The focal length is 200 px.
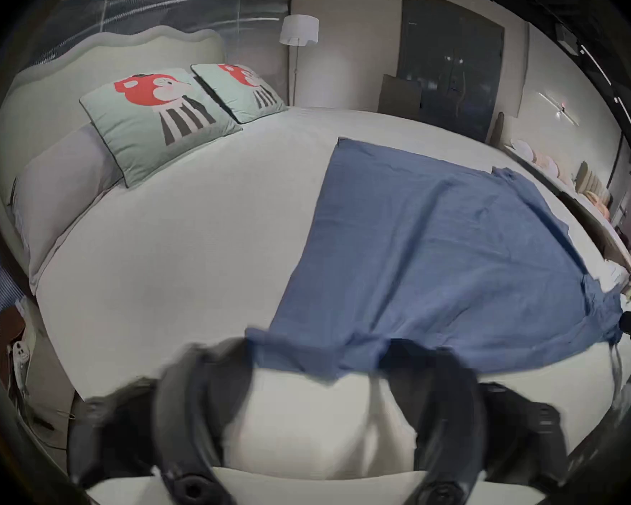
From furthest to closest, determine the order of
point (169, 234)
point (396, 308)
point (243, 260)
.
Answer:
point (169, 234), point (243, 260), point (396, 308)

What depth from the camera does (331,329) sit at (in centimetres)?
13.6

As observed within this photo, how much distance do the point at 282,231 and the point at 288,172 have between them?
148mm

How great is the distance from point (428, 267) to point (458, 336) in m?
0.072

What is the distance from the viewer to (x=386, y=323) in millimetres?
140

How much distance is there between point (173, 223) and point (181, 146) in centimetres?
30.8

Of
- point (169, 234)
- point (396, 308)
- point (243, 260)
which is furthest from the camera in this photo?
point (169, 234)

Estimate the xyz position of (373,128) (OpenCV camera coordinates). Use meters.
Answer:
(0.200, -0.432, 0.607)

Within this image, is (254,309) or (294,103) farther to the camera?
(294,103)

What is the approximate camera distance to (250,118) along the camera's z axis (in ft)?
2.283

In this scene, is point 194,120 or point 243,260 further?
point 194,120

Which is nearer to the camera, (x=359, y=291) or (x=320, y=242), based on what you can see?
(x=359, y=291)

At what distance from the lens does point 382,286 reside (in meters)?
0.160

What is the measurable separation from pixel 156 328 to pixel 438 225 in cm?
31.7

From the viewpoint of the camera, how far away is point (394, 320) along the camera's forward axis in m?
0.142

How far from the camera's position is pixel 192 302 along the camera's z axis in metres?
0.151

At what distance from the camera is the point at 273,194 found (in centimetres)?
26.3

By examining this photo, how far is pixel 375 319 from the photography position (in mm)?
142

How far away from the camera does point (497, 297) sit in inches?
5.76

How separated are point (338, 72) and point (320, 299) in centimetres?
282.4

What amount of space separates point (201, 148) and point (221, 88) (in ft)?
1.413

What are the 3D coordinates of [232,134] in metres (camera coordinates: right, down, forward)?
(-0.262, -0.367, 0.535)

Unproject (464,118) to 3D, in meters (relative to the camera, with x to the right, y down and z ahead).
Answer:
(1.994, -1.822, 1.853)
